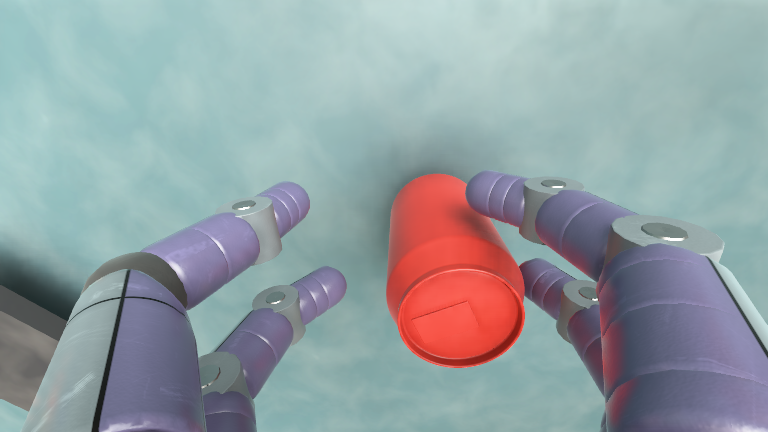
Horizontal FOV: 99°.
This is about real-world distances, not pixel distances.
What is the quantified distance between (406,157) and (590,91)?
11.7 cm

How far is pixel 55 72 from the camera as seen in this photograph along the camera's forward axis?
0.686ft

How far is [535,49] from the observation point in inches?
7.58

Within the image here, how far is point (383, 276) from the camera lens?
26.1 cm

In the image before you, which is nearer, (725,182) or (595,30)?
(595,30)

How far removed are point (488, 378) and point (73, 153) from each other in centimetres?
37.0

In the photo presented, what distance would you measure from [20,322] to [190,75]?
0.707ft

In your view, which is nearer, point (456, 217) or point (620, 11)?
point (456, 217)

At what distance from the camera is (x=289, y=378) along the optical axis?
312 mm

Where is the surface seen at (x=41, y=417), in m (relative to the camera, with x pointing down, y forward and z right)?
(0.027, 0.045, -0.046)

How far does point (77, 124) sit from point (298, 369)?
0.830ft

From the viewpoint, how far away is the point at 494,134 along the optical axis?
21.3 centimetres

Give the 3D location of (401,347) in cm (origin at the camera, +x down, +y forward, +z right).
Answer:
(11.5, 29.0, 1.5)

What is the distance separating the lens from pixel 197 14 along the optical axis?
0.19 m

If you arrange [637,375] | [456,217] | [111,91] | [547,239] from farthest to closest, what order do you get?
[111,91] > [456,217] > [547,239] > [637,375]

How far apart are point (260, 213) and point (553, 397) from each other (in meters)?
0.33

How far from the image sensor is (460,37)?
192 mm

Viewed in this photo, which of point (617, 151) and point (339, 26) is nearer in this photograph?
point (339, 26)

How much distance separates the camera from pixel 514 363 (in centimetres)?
29.2

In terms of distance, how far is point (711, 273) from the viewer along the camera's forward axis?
0.207ft

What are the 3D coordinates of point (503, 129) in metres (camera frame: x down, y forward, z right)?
(-0.055, 0.212, 0.076)

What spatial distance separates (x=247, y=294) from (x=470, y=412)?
23.6 centimetres

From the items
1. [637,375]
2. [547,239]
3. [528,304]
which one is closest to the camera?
[637,375]
